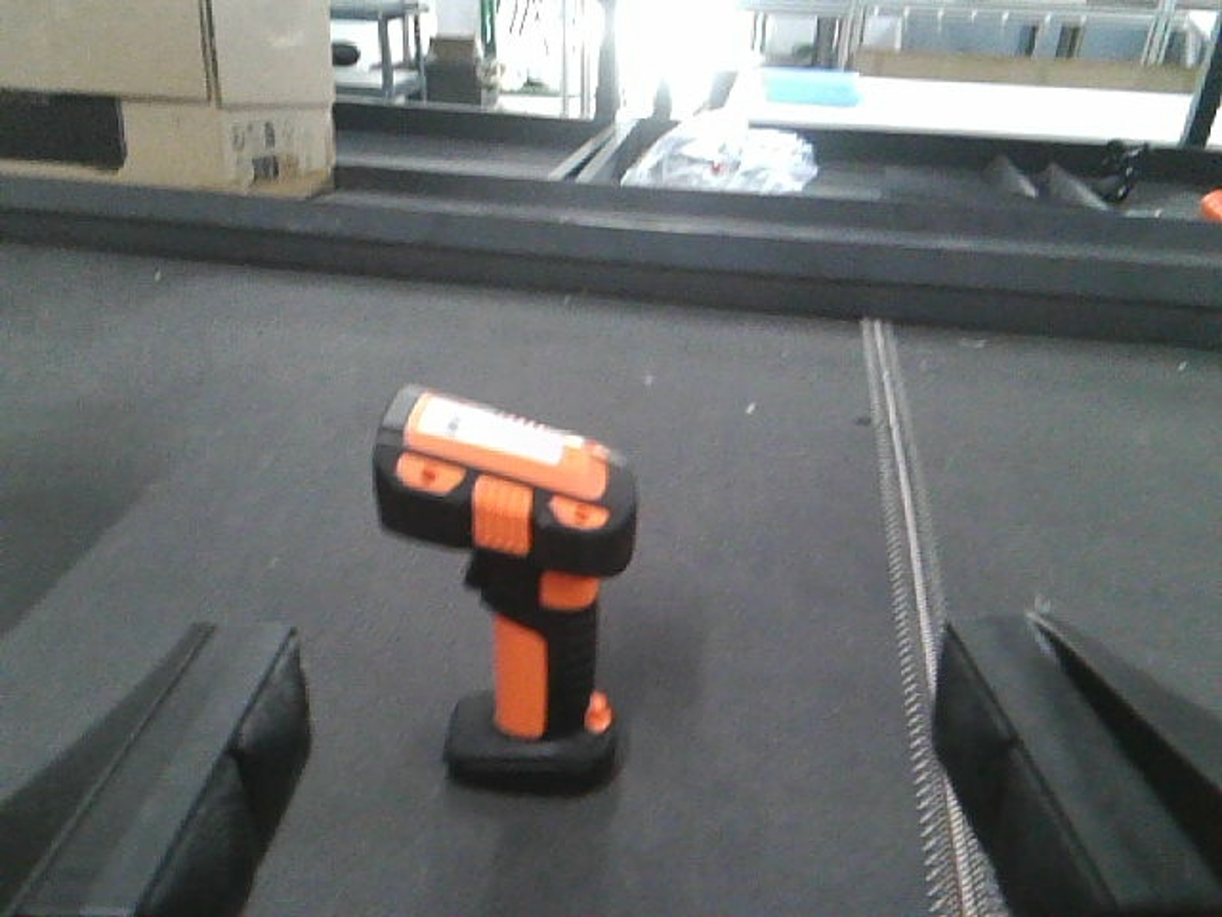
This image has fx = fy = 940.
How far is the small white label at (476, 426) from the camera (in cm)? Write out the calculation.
Actual span ≈ 5.7 cm
Opposite edges: (421, 412), (563, 448)
Span in the image = √((563 - 421)² + (448 - 412)²) = 146 px
Depth = focal length × actual span / span in the image = 940 × 5.7 / 146 = 36.7 cm
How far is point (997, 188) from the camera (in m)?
1.710
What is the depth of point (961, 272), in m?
0.887
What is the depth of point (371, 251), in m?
0.997
